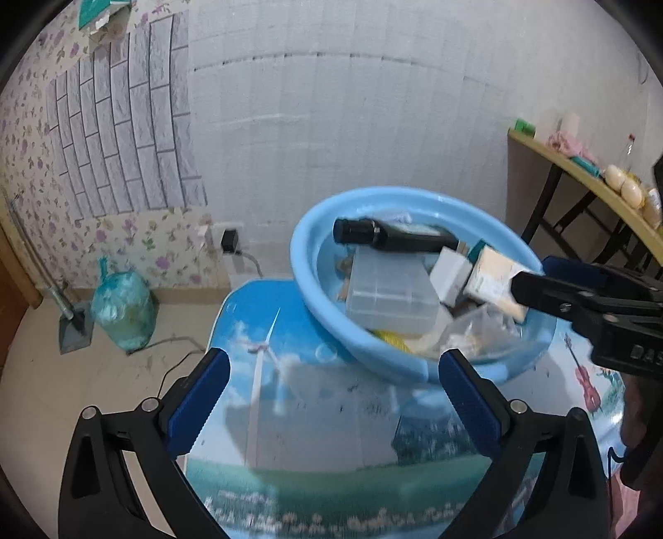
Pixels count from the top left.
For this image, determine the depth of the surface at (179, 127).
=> About 19.3 in.
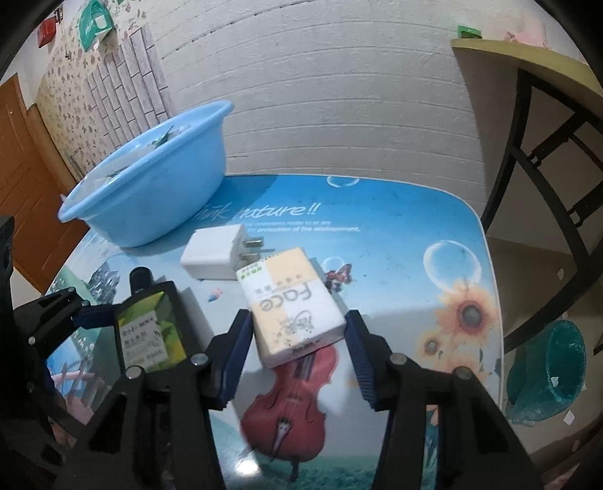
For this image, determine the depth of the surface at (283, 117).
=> About 23.9 in.
